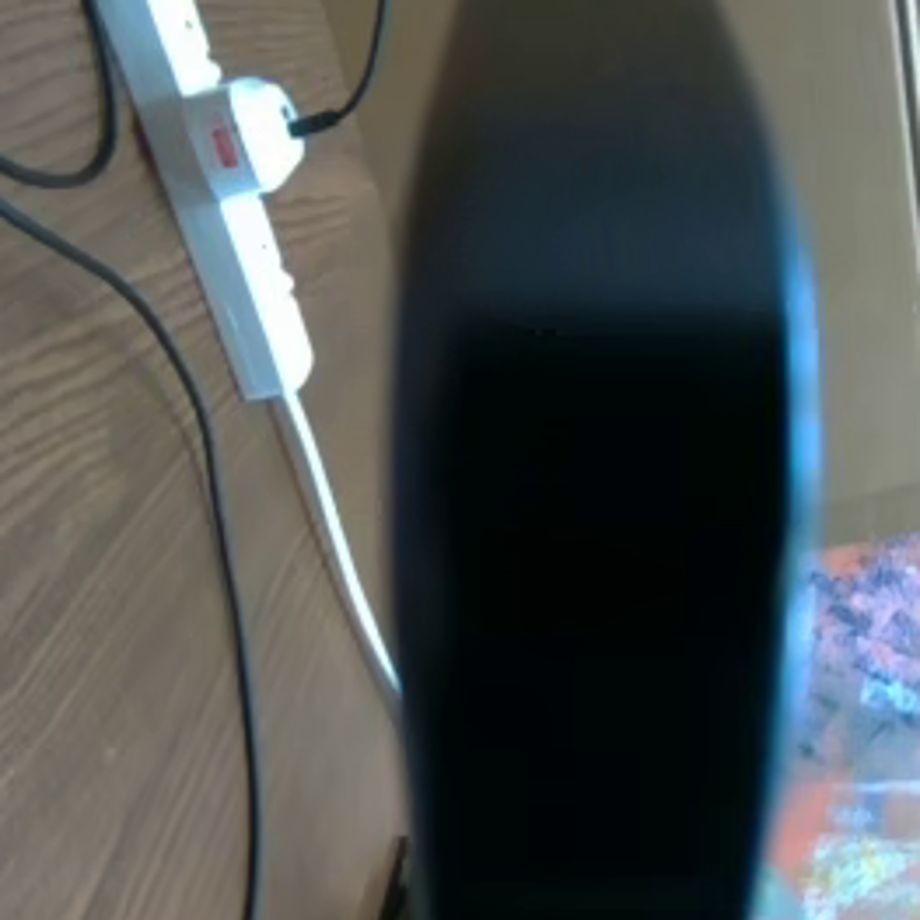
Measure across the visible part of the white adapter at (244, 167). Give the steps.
Actual size ≈ 6.5 cm
Edges: (170, 196), (301, 147)
Size in pixels = sqrt((301 - 170)^2 + (196 - 147)^2) = 140 px
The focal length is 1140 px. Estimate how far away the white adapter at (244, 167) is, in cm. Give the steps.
Distance = focal length * actual size / size in pixels = 1140 * 6.5 / 140 = 52.9 cm
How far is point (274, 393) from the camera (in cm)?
57.8
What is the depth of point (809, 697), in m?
1.131
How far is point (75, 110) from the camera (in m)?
0.464
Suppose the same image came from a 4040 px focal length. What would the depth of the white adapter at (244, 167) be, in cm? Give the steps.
Distance = focal length * actual size / size in pixels = 4040 * 6.5 / 140 = 187.6 cm
